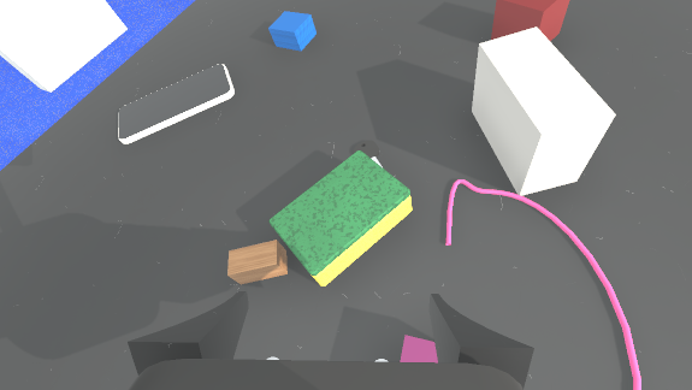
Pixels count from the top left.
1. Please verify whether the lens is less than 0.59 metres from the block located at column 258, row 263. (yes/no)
yes
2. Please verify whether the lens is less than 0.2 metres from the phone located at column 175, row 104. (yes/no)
no
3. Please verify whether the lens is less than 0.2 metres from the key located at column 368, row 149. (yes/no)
no
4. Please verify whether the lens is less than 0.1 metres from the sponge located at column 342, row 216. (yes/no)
no
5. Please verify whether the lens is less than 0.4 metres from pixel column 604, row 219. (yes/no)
yes
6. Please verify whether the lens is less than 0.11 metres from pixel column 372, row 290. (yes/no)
no
